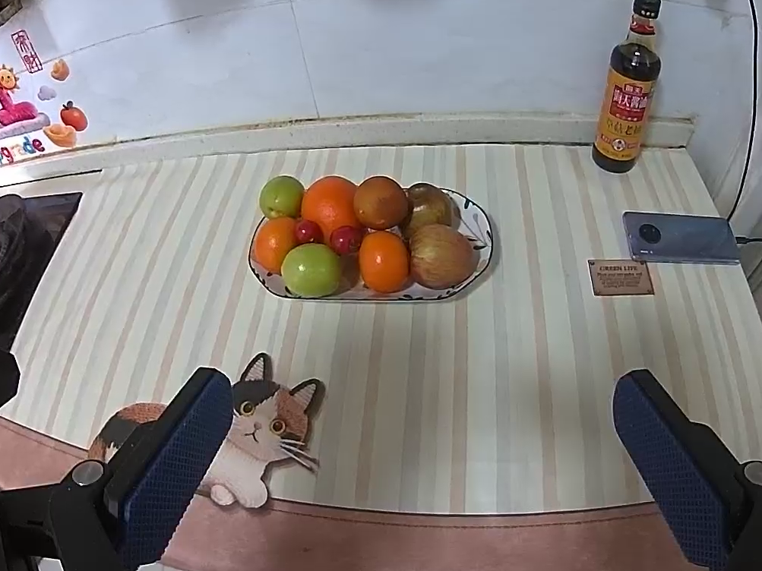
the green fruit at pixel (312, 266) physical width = 6 cm
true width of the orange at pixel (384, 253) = 5 cm
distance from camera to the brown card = 49 cm
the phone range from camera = 51 cm
